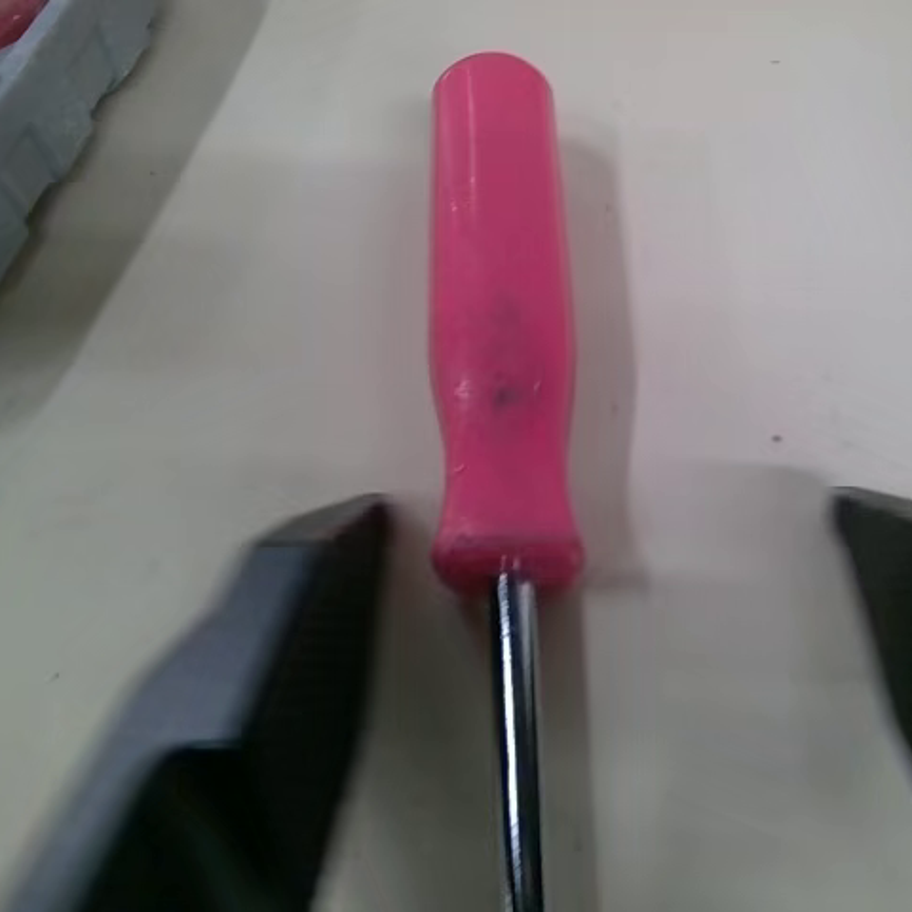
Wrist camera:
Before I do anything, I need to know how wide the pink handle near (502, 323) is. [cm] 1.9 centimetres
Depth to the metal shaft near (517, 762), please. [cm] 7.9 centimetres
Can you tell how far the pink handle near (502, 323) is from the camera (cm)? 9.7 centimetres
